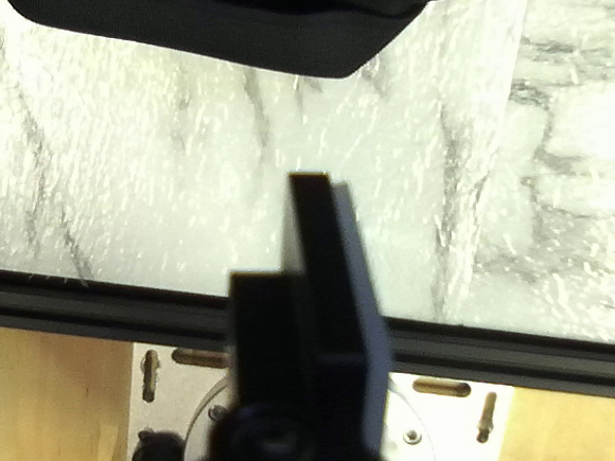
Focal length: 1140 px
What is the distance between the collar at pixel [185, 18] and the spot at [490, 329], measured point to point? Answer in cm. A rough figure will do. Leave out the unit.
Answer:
21
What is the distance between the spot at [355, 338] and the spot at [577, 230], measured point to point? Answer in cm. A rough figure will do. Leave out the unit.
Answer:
44
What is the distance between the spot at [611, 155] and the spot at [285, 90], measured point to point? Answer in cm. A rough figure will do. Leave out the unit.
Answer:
15
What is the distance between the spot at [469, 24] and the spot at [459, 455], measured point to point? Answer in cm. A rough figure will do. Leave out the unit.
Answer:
22
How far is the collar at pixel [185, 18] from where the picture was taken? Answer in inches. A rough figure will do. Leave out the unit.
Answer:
19
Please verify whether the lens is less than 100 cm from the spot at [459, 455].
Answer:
Yes
